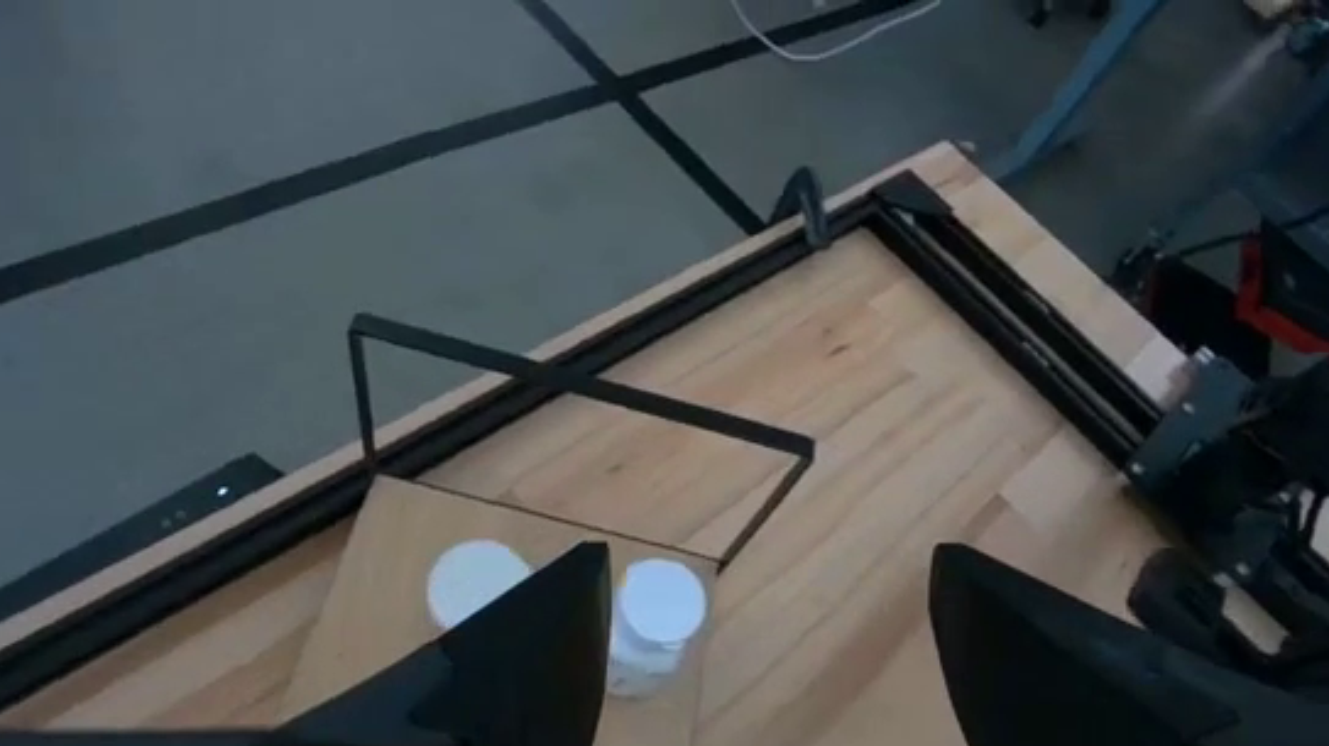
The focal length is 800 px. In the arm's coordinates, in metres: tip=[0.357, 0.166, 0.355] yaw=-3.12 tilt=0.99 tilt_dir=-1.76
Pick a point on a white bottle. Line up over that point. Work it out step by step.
White bottle: at (659, 610)
Spot straight below the gripper: below the picture
Error right in the picture ≈ 0.035 m
Error up in the picture ≈ 0.094 m
Picture right, in the arm's axes = (cos(yaw), sin(yaw)) = (cos(-3.12), sin(-3.12)) = (-1.000, -0.022)
Picture up, in the arm's axes = (-sin(yaw), cos(yaw)) = (0.022, -1.000)
Move = error right × picture right + error up × picture up = 0.035 × (-1.000, -0.022) + 0.094 × (0.022, -1.000) = (-0.033, -0.095) m
Target = tip + move = (0.357, 0.166) + (-0.033, -0.095) = (0.324, 0.071) m
Length of the move = √((-0.033)² + (-0.095)²) = 0.101 m
Lined up before moving (within 0.02 m)? 0.101 ≥ 0.02, so no
